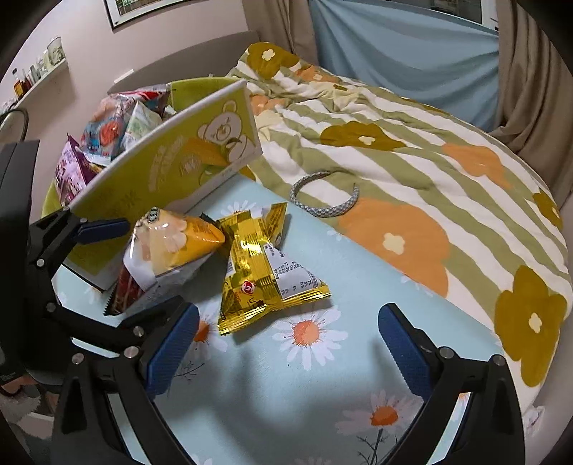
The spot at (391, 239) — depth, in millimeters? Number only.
390

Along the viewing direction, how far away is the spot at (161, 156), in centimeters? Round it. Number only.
18

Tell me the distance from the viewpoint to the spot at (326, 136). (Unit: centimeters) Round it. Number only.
62

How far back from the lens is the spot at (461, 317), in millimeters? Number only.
147

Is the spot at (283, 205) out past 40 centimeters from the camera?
no

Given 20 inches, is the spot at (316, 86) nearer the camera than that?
no

